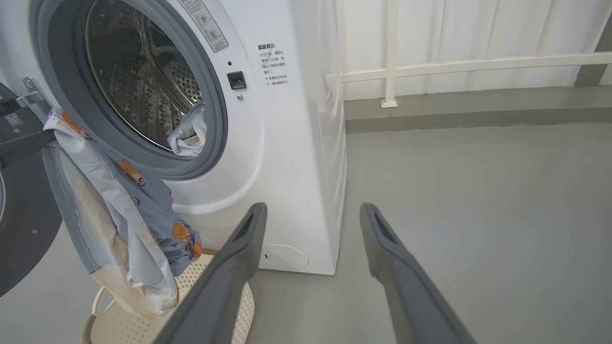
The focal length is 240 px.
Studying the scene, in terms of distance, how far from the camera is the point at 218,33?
27.4 centimetres

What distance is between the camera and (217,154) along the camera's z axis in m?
0.387

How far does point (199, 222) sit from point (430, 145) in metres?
0.802

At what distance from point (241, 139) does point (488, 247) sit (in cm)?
57.5

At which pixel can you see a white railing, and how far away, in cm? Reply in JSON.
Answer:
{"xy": [392, 67], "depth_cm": 94.6}

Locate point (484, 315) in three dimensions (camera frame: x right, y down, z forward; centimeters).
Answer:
(32.8, 26.3, 41.4)

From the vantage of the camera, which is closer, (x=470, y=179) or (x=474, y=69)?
(x=470, y=179)

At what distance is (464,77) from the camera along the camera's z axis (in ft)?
3.244

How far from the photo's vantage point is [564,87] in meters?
0.906

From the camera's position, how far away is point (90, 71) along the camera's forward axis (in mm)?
425

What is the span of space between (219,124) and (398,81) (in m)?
0.944

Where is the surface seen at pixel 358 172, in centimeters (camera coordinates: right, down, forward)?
(18.6, 0.6, 81.4)

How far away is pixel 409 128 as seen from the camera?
3.179 ft

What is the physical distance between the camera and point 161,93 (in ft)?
2.230

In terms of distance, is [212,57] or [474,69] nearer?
[212,57]

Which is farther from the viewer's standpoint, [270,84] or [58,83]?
[58,83]

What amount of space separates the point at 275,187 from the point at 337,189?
0.681 ft

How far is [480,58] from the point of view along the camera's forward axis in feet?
2.944

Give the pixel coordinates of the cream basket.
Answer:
[244,313]
